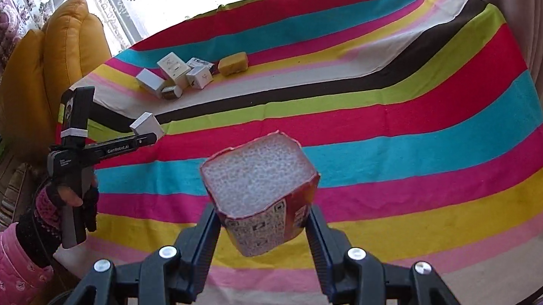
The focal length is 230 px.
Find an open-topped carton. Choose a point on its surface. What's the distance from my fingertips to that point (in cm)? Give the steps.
Where the fingertips would meet: at (265, 215), depth ~ 12.9 cm
Open-topped carton: at (260, 189), depth ~ 8.5 cm
Forward = object depth - fingertip depth = 8.5 - 12.9 = -4.4 cm
Right of the fingertips ~ -0.2 cm
Down from the fingertips ~ -2.2 cm
Straight-line distance = sqrt(forward**2 + right**2 + down**2) = sqrt((-4.4)**2 + (-0.2)**2 + (-2.2)**2) = 4.9 cm
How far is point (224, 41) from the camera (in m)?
0.522
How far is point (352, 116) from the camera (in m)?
0.315
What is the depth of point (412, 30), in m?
0.294
